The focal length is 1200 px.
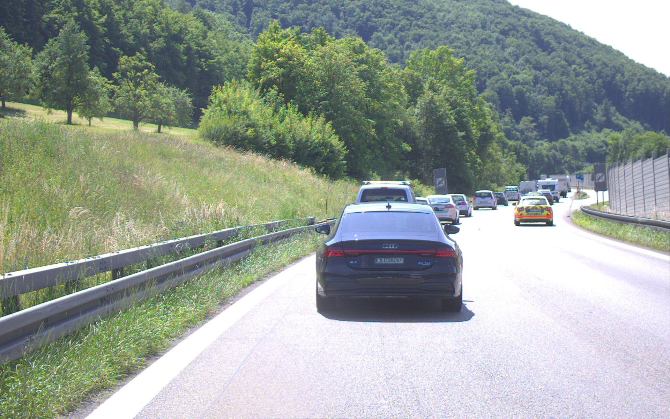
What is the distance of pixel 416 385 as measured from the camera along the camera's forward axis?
964 cm

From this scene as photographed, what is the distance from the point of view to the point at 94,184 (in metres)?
28.2

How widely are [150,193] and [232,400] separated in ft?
72.1

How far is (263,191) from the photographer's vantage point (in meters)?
53.7

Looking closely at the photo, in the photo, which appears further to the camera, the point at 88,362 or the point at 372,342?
the point at 372,342

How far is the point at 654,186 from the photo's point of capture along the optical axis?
2087 inches

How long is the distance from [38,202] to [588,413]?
17.7 meters

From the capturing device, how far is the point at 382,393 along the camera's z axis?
923cm

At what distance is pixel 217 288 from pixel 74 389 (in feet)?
20.8

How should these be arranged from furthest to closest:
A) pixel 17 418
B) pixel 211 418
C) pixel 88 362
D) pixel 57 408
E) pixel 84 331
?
pixel 84 331 > pixel 88 362 > pixel 211 418 > pixel 57 408 > pixel 17 418

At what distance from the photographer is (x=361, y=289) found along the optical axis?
46.7ft

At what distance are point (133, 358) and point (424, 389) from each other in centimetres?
238

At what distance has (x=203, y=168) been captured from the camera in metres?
49.8

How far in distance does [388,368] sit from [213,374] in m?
1.55

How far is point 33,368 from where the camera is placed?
7.38 meters

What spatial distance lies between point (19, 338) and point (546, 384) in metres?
4.26

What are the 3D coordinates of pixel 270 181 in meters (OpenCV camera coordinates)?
(-2.95, -1.10, 56.47)

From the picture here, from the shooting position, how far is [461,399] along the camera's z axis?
900 cm

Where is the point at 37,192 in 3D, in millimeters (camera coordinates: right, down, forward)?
(-6107, -267, 24717)

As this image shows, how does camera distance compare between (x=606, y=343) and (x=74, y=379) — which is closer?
(x=74, y=379)

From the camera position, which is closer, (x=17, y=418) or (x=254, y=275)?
(x=17, y=418)

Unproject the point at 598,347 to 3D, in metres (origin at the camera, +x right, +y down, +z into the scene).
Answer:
(2.70, 1.44, 12.18)

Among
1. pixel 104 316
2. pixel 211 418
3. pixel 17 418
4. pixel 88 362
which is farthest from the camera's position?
pixel 104 316
